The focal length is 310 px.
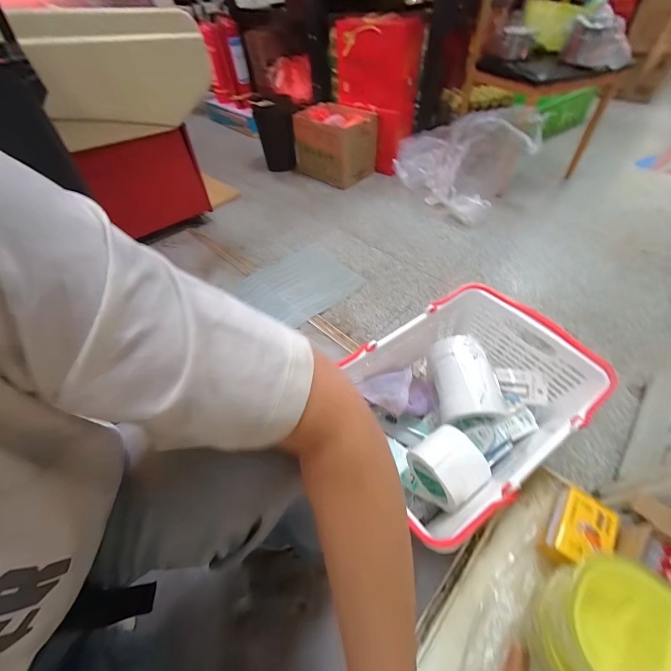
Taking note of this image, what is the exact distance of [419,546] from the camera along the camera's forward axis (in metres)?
0.580

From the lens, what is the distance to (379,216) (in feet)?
4.126

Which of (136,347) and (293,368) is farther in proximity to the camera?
(293,368)

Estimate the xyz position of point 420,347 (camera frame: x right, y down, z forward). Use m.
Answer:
(0.187, 0.027, 0.677)

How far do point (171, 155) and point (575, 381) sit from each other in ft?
4.256

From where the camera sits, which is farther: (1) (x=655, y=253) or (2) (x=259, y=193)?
(2) (x=259, y=193)

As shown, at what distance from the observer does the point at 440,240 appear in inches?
45.49

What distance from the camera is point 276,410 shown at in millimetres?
181

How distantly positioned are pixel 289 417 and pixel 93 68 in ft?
4.186

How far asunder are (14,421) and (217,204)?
1489 millimetres

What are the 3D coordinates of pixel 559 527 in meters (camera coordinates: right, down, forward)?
(0.301, 0.259, 0.412)

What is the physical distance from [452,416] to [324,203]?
1.136m

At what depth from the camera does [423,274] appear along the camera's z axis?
106.7 cm

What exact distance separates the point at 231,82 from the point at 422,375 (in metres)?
2.058

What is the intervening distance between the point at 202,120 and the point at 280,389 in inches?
99.42

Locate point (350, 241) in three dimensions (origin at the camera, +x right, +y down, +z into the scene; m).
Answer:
(0.058, -0.374, 1.211)

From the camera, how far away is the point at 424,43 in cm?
117.5

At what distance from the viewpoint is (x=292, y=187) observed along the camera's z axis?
4.741 feet

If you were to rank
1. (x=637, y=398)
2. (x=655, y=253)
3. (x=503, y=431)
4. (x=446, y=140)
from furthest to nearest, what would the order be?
1. (x=446, y=140)
2. (x=655, y=253)
3. (x=637, y=398)
4. (x=503, y=431)

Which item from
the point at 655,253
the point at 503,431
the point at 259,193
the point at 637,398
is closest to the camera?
the point at 503,431

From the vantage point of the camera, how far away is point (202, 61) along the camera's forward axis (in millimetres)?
882

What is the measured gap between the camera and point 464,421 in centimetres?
61.4
